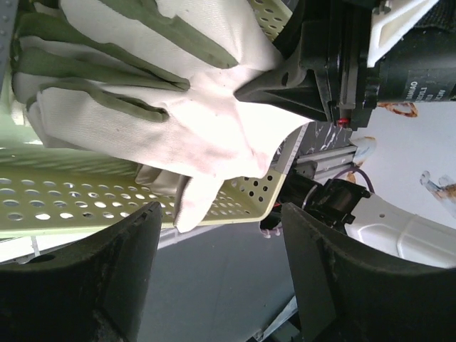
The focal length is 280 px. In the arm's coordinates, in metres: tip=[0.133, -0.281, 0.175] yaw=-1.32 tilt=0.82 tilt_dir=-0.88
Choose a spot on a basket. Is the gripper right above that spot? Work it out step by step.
Basket: pixel (58, 192)
Going straight down, the gripper lands at: (156, 165)
Gap right in the picture ~ -0.053 m
Gap up in the picture ~ -0.028 m
Picture right, in the arm's axes = (cos(yaw), sin(yaw)) = (cos(-1.32), sin(-1.32)) = (0.248, -0.969)
Picture up, in the arm's axes = (-sin(yaw), cos(yaw)) = (0.969, 0.248)
Move = gap right * picture right + gap up * picture up = -0.053 * (0.248, -0.969) + (-0.028) * (0.969, 0.248) = (-0.040, 0.044) m
Goal = tip + move = (0.133, -0.281) + (-0.040, 0.044) = (0.093, -0.237) m
Distance to move = sqrt((-0.040)**2 + 0.044**2) = 0.059 m
Lined up (within 0.02 m)? 0.059 >= 0.02, so no
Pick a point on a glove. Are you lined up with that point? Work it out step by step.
Glove: pixel (129, 80)
Going straight down, the gripper lands at: (156, 165)
Gap right in the picture ~ -0.001 m
Gap up in the picture ~ 0.054 m
Picture right, in the arm's axes = (cos(yaw), sin(yaw)) = (cos(-1.32), sin(-1.32)) = (0.248, -0.969)
Picture up, in the arm's axes = (-sin(yaw), cos(yaw)) = (0.969, 0.248)
Move = gap right * picture right + gap up * picture up = -0.001 * (0.248, -0.969) + 0.054 * (0.969, 0.248) = (0.052, 0.014) m
Goal = tip + move = (0.133, -0.281) + (0.052, 0.014) = (0.185, -0.267) m
Distance to move = sqrt(0.052**2 + 0.014**2) = 0.054 m
Lined up (within 0.02 m)? 0.054 >= 0.02, so no
